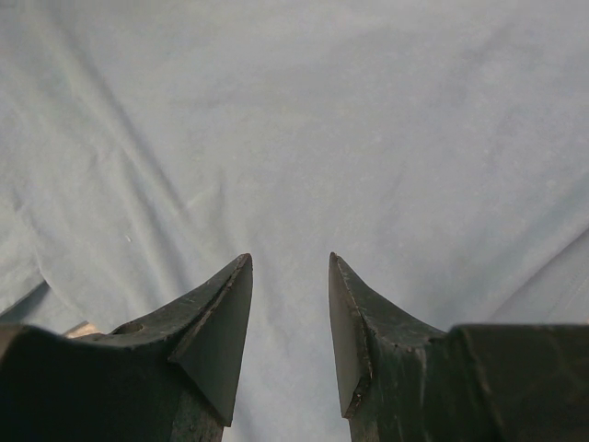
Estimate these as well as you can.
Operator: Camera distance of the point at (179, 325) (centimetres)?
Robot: 7.8 centimetres.
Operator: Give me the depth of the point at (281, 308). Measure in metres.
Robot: 0.295 metres.
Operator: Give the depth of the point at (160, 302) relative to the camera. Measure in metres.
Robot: 0.314 metres.
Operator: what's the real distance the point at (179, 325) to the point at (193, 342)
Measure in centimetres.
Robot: 0.8 centimetres.
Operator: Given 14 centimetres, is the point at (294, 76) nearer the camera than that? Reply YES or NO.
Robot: NO.
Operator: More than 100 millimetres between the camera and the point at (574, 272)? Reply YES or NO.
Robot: YES.
